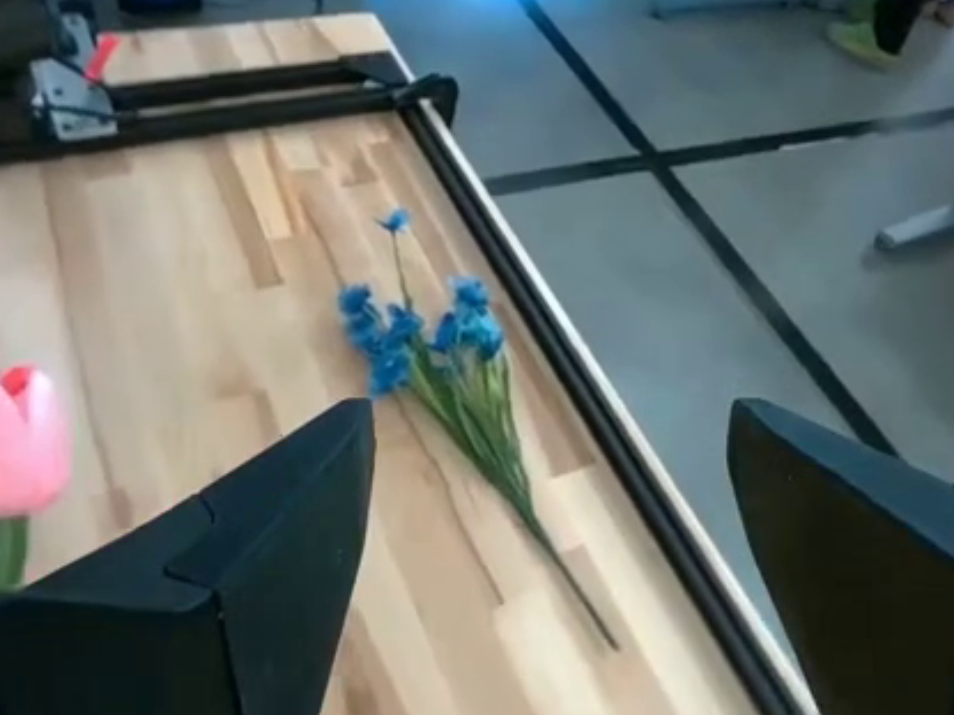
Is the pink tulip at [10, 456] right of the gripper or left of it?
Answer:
left
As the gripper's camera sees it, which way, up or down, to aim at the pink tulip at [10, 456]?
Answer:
down
